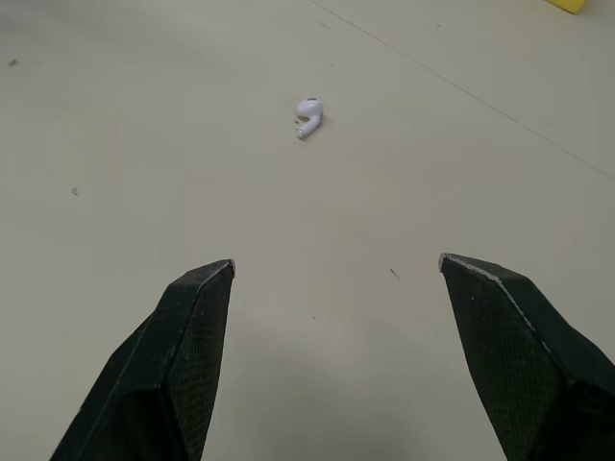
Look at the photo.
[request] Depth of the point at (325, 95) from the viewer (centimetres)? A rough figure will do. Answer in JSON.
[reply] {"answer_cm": 27}
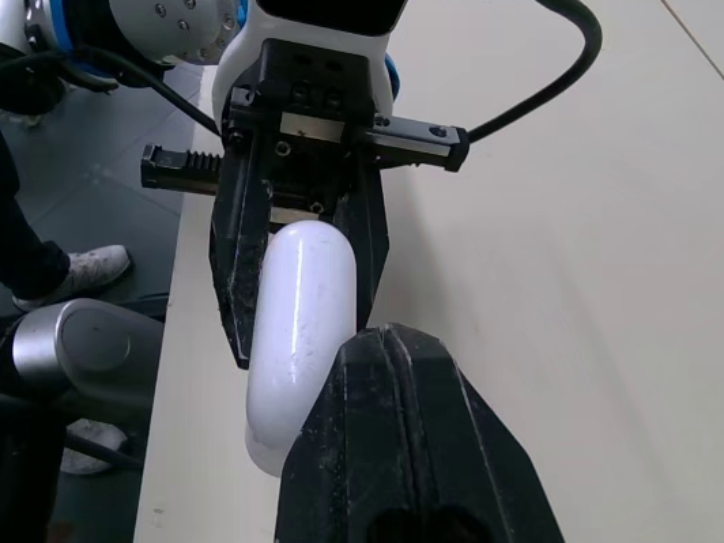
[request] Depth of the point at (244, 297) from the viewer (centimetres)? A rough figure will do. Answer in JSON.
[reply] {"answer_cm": 12}
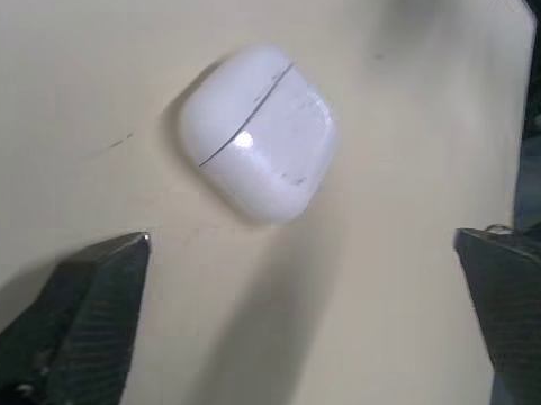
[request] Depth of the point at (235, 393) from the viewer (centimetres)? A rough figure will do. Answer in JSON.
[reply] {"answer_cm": 11}
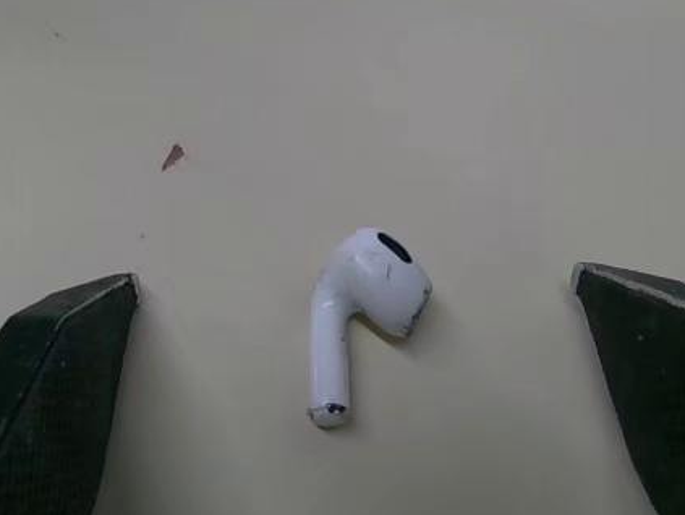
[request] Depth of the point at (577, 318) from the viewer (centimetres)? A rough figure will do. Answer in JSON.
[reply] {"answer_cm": 11}
